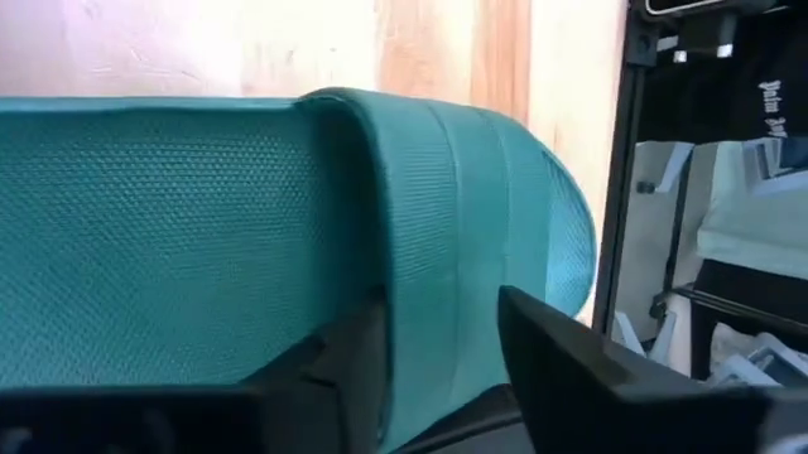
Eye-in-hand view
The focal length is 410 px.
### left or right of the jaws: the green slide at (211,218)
left

